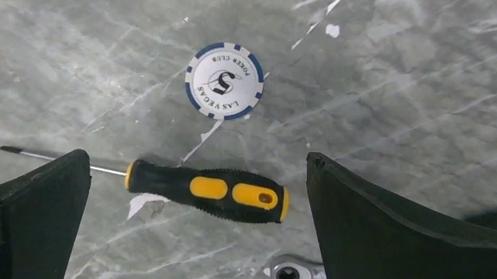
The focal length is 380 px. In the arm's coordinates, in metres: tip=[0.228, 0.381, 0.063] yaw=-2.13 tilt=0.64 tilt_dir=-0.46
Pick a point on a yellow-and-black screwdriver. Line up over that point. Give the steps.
Yellow-and-black screwdriver: at (232, 194)
Where the gripper would land: (208, 123)
Offset right in the picture ~ 0.014 m
Offset up in the picture ~ -0.029 m
Picture right, in the arm's axes = (cos(yaw), sin(yaw)) = (cos(-2.13), sin(-2.13)) = (-0.531, -0.848)
Picture up, in the arm's axes = (-sin(yaw), cos(yaw)) = (0.848, -0.531)
Move = offset right * picture right + offset up * picture up = 0.014 * (-0.531, -0.848) + (-0.029) * (0.848, -0.531) = (-0.032, 0.004) m
New position = tip + move = (0.228, 0.381) + (-0.032, 0.004) = (0.196, 0.385) m
Distance to move = sqrt((-0.032)**2 + 0.004**2) = 0.032 m
Lined up before the move (within 0.02 m)? 0.032 >= 0.02, so no
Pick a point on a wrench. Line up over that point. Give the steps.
Wrench: at (294, 270)
Where the gripper would land: (208, 123)
Offset right in the picture ~ 0.049 m
Offset up in the picture ~ -0.085 m
Picture right, in the arm's axes = (cos(yaw), sin(yaw)) = (cos(-2.13), sin(-2.13)) = (-0.531, -0.848)
Picture up, in the arm's axes = (-sin(yaw), cos(yaw)) = (0.848, -0.531)
Move = offset right * picture right + offset up * picture up = 0.049 * (-0.531, -0.848) + (-0.085) * (0.848, -0.531) = (-0.098, 0.004) m
New position = tip + move = (0.228, 0.381) + (-0.098, 0.004) = (0.130, 0.385) m
Distance to move = sqrt((-0.098)**2 + 0.004**2) = 0.098 m
Lined up before the move (within 0.02 m)? 0.098 >= 0.02, so no
